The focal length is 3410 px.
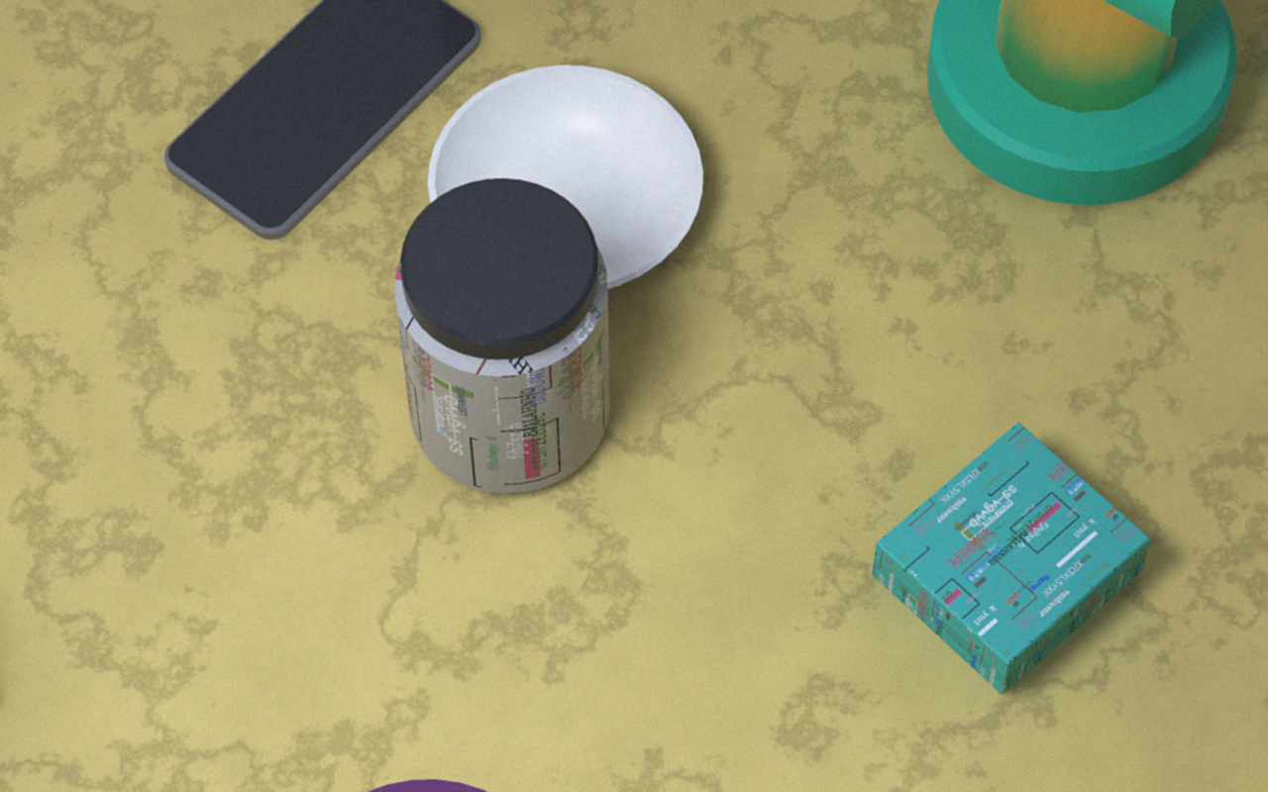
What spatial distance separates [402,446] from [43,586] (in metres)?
0.162

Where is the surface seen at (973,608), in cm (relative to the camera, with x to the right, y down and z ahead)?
(13.8, 8.6, 138.5)

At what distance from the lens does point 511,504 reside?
1.444m

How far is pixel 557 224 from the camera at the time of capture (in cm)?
136.6

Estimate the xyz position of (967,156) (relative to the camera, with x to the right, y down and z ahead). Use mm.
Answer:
(149, -107, 1524)

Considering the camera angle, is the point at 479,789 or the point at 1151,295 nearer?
the point at 479,789

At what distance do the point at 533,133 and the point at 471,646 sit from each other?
25.3 cm

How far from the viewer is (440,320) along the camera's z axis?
1.344 m

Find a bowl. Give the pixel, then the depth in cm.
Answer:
(582,156), 152.7 cm

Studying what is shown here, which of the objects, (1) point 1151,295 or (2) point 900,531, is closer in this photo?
(2) point 900,531

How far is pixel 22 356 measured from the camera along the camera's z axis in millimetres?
1481

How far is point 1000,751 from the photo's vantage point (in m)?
1.386

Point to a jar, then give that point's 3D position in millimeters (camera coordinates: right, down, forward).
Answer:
[504, 335], at (-51, -24, 1340)

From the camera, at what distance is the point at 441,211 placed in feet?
4.493

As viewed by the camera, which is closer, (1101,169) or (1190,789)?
(1190,789)

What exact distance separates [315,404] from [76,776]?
7.69 inches

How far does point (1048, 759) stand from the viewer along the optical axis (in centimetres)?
138.4

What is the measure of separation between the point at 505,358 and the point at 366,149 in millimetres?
212

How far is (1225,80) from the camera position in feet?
4.956
